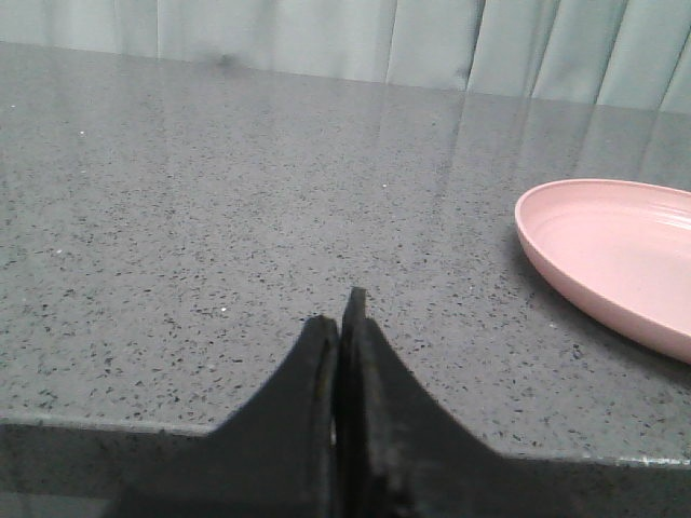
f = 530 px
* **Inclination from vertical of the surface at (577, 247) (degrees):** 87
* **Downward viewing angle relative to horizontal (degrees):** 30
